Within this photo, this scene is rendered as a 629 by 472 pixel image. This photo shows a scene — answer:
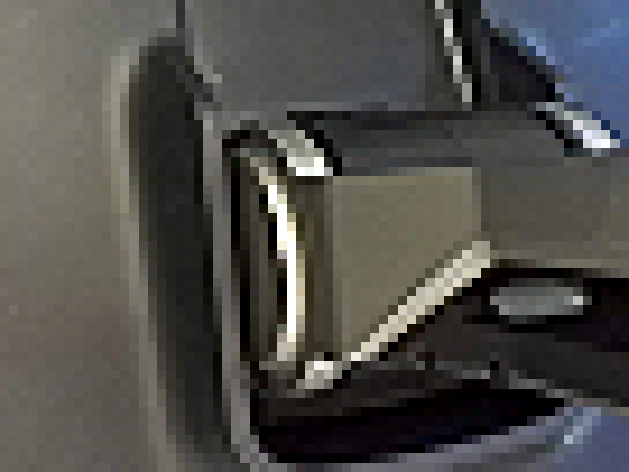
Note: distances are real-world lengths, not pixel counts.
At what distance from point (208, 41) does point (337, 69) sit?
8.3 cm

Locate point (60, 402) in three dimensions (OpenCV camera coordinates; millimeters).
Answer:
(-117, 77, 382)

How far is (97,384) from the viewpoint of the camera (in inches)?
15.29

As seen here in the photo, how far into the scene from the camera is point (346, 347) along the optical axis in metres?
0.341

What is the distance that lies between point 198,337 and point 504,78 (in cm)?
25.1

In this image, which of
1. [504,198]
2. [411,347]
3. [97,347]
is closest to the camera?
[504,198]

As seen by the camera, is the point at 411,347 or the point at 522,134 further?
the point at 522,134

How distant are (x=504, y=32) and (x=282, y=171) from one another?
0.215 meters

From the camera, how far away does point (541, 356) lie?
0.903ft

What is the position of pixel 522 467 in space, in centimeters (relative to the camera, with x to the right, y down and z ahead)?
(11.3, 12.7, 49.1)

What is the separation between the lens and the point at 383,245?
322mm

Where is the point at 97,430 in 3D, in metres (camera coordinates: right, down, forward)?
(-0.101, 0.090, 0.387)

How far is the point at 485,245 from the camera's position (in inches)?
11.39

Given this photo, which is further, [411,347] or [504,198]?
[411,347]

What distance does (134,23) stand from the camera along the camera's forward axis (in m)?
0.412

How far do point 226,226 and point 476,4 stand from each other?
0.775 feet

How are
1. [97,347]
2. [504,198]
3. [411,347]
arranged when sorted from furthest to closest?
[97,347]
[411,347]
[504,198]

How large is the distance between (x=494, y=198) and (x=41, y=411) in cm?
22.7

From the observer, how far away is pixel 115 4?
1.341 feet

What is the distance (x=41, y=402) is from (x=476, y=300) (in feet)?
0.663

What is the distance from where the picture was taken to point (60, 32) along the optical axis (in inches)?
15.63

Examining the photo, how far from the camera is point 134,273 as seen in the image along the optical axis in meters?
0.397

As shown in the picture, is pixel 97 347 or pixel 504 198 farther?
pixel 97 347
